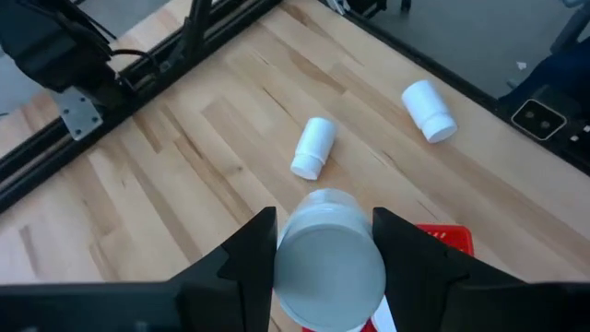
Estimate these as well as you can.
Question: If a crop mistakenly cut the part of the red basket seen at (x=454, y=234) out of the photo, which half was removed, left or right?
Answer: Right.

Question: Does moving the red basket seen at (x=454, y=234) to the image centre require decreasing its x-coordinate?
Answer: Yes.

